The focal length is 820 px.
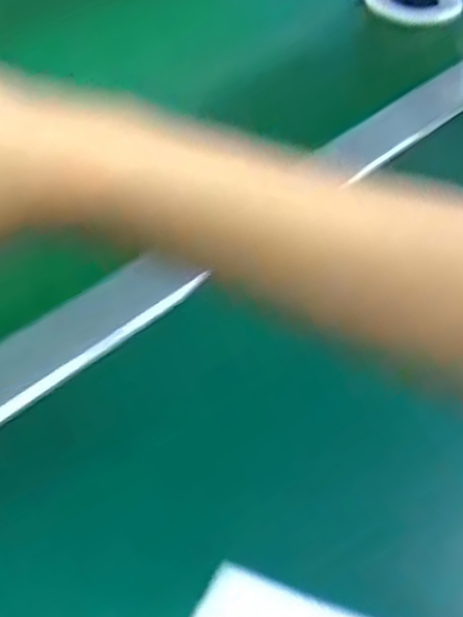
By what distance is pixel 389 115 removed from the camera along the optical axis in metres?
0.733

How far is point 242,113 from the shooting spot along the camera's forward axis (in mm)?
886

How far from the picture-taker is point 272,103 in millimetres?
847

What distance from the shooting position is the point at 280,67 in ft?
2.780

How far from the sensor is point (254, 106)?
86.8cm
